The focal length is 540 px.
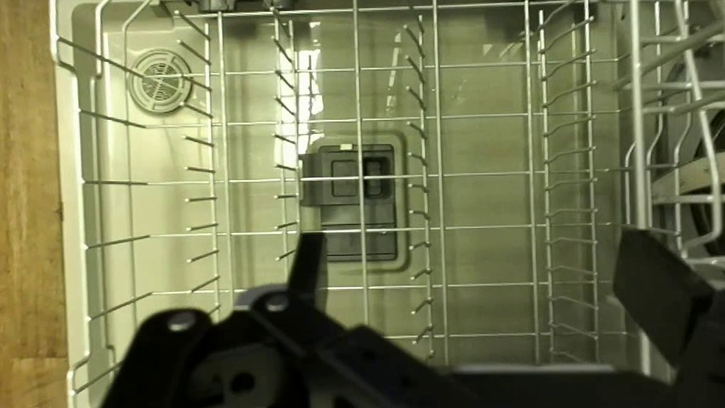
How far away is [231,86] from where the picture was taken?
67.8 cm

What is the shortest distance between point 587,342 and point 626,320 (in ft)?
0.171

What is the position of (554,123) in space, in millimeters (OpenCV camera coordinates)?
(232, -97, 649)

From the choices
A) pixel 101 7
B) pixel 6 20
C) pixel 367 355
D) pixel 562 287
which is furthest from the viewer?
pixel 6 20

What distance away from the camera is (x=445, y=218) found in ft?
2.177

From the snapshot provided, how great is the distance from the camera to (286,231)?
0.671 m

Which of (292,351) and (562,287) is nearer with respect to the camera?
(292,351)

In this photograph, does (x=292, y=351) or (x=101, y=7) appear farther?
(x=101, y=7)

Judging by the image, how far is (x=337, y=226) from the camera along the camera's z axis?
672 millimetres

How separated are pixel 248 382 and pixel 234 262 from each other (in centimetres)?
58.3

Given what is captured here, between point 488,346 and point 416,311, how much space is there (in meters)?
0.099

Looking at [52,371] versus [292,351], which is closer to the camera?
[292,351]

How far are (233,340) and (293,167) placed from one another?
57.1 centimetres

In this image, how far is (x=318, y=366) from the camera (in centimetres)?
9.2

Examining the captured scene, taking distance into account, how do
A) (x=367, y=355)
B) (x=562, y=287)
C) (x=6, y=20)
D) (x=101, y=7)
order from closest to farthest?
1. (x=367, y=355)
2. (x=101, y=7)
3. (x=562, y=287)
4. (x=6, y=20)

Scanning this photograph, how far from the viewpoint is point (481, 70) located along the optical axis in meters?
0.654

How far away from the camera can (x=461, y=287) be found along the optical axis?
26.10 inches

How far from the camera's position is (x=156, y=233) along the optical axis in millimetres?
688

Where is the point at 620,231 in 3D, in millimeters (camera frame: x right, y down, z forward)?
(309, 33, 639)

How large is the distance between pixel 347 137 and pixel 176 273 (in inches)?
10.86

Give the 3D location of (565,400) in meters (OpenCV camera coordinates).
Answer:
(0.034, 0.033, 0.089)

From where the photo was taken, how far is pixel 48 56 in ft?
2.937

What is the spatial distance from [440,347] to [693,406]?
610 mm
